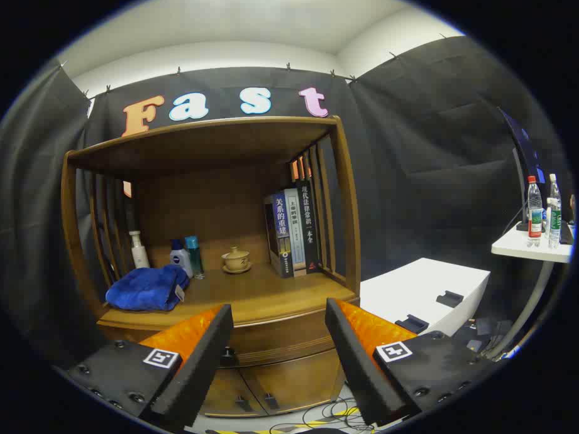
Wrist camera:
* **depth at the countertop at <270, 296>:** 42.5 centimetres
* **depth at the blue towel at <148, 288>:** 34.3 centimetres
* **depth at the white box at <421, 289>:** 55.5 centimetres
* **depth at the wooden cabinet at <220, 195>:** 66.8 centimetres
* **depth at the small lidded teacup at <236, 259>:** 58.7 centimetres
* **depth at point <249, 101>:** 98.2 centimetres
